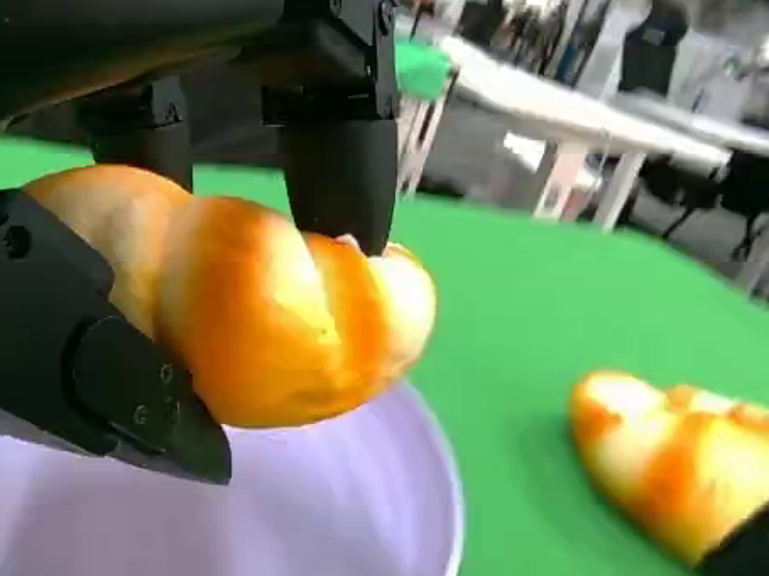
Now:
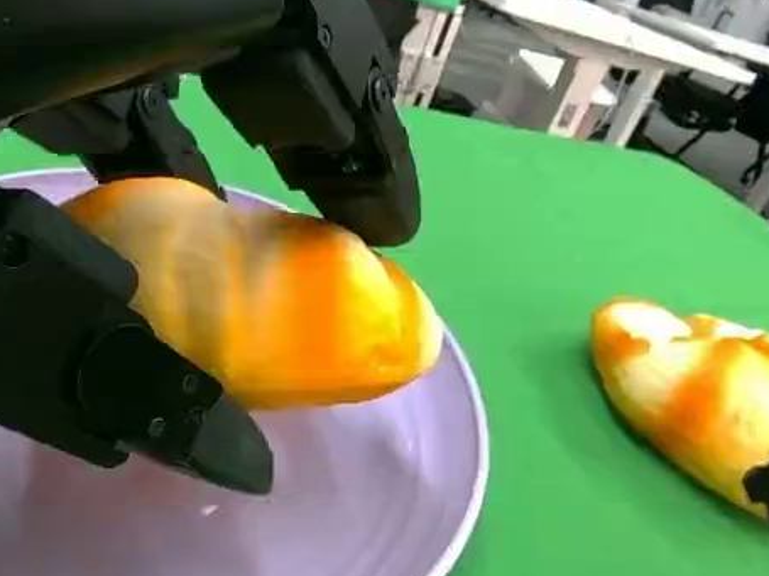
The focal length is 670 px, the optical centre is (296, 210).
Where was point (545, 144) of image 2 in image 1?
[530, 224]
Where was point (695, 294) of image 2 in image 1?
[680, 369]
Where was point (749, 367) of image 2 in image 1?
[720, 439]
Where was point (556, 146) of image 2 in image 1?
[541, 225]
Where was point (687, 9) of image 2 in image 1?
[663, 93]
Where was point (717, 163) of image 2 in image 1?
[707, 240]
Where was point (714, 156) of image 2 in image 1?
[702, 234]
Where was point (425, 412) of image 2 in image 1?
[403, 485]
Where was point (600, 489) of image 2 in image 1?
[582, 564]
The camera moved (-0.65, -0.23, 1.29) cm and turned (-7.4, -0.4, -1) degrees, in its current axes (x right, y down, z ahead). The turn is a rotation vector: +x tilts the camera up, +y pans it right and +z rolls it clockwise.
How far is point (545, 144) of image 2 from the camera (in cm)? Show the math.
In image 1: (530, 224)
Lens distortion: small
With the camera's turn undone = (530, 224) rotated by (7.4, 0.4, 1) degrees = (537, 141)
Disparity in x = 537 − 545 = -8 px, too small to triangulate
Estimated depth ≈ 57.9 cm
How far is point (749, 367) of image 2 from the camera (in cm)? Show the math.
In image 1: (720, 439)
Lens distortion: too large to triangulate
Estimated depth ≈ 23.6 cm
